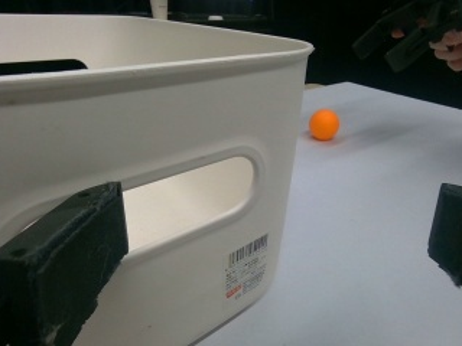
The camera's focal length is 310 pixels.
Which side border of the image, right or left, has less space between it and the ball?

Right

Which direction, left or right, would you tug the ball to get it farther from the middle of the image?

Right

